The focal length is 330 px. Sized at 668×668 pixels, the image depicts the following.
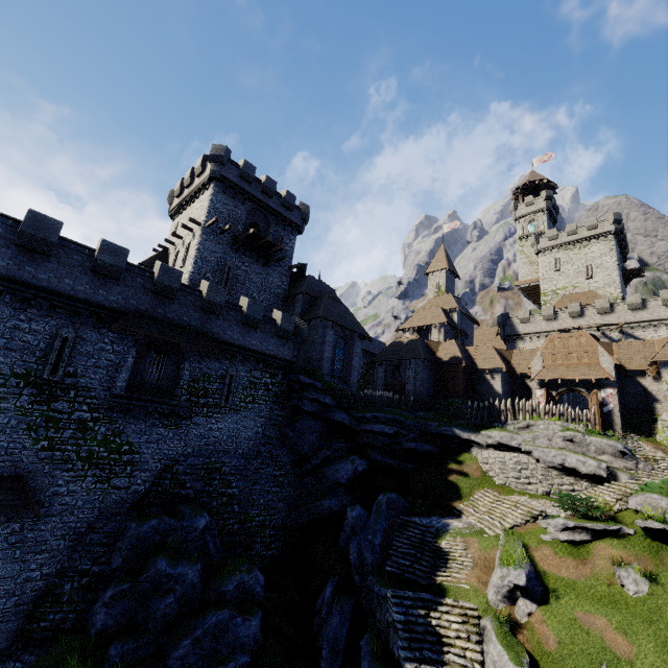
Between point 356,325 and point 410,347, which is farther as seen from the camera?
point 410,347

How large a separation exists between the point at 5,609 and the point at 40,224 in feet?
56.0

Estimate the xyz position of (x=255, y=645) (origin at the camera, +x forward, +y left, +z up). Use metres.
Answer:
(16.31, 3.85, -15.22)

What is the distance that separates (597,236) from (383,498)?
2056 inches

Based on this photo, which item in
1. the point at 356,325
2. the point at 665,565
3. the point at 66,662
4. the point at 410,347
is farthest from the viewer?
the point at 410,347

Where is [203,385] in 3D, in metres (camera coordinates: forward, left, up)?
(21.55, 8.45, -3.33)

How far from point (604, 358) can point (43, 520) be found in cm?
4037

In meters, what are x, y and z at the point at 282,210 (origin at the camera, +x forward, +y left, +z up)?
(34.81, 5.39, 12.89)

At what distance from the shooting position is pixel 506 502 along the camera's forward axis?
21.7 meters

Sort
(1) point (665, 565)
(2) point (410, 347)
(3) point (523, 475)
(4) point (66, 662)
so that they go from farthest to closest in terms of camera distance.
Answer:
1. (2) point (410, 347)
2. (3) point (523, 475)
3. (1) point (665, 565)
4. (4) point (66, 662)

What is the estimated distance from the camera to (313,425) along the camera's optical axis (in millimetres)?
26188

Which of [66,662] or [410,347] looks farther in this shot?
[410,347]

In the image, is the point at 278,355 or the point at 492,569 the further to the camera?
the point at 278,355

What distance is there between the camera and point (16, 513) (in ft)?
48.8

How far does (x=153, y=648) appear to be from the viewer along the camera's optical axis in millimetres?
14375

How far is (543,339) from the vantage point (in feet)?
154

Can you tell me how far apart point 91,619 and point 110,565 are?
6.71 feet

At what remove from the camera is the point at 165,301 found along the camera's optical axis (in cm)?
2011

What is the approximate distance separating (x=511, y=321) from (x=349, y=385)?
32.3 metres

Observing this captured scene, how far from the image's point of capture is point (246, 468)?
22688 millimetres

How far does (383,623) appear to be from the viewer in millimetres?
15844

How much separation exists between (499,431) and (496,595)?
42.2ft

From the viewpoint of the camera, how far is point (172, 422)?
1998cm
